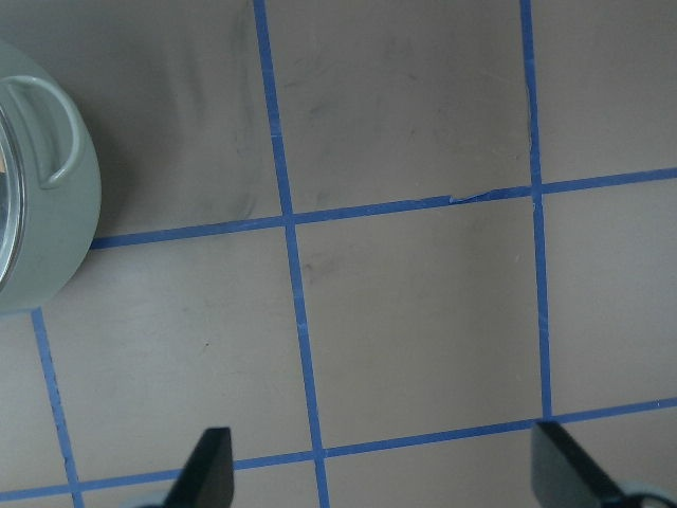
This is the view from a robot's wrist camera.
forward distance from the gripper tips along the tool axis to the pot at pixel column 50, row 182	6.7 in
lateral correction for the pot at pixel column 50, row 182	Left
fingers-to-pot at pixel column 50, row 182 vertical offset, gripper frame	Up by 3.6 in
